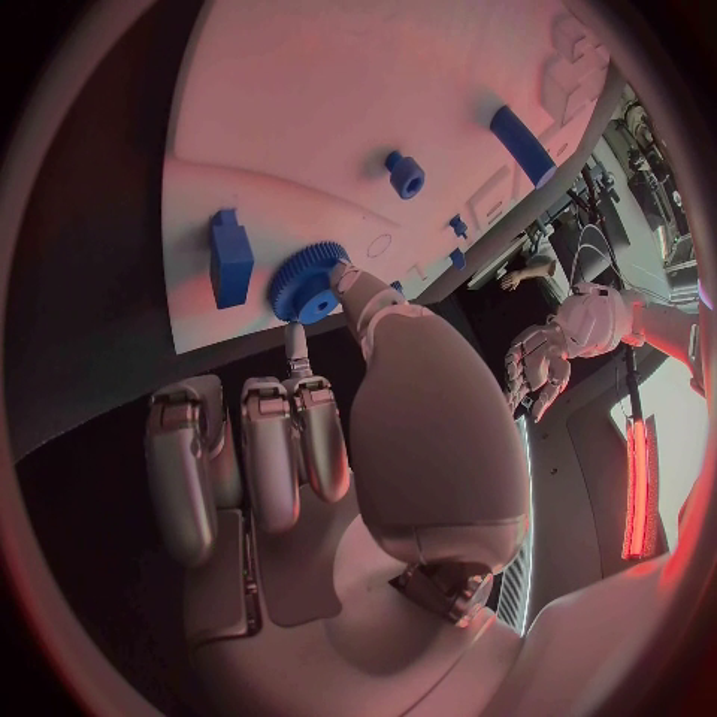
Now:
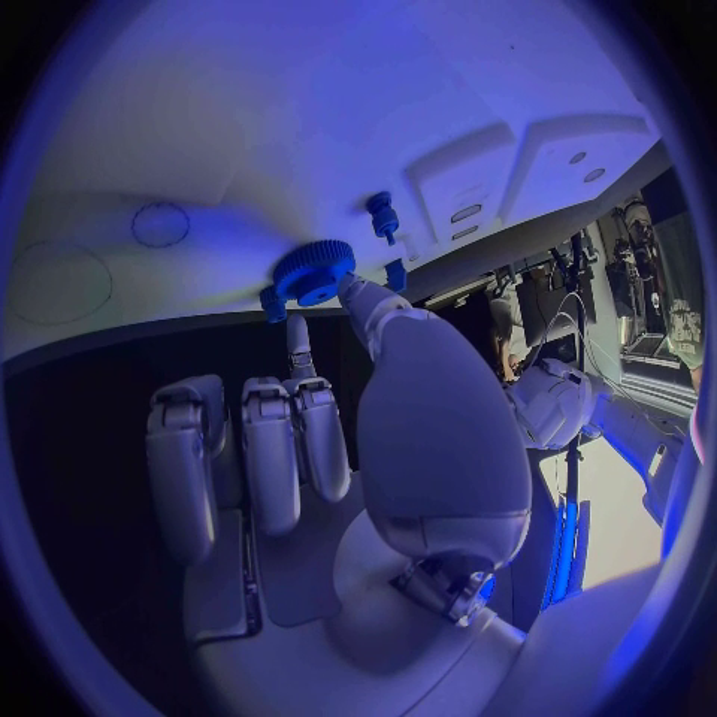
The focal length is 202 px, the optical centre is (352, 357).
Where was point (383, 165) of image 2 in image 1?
[458, 204]
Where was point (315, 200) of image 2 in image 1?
[431, 227]
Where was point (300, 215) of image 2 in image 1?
[424, 235]
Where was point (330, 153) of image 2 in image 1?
[442, 207]
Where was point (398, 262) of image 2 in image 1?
[457, 249]
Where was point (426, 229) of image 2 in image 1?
[473, 223]
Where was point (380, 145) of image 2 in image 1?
[458, 198]
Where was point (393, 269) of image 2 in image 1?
[456, 254]
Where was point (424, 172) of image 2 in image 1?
[474, 201]
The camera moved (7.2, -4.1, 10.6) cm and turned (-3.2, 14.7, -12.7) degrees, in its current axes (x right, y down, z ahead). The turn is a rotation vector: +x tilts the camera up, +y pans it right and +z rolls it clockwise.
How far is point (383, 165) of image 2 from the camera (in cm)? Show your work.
In image 1: (458, 204)
Lens distortion: too large to triangulate
Depth ≈ 7.3 cm
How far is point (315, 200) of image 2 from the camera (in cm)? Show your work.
In image 1: (431, 227)
Lens distortion: too large to triangulate
Depth ≈ 8.3 cm
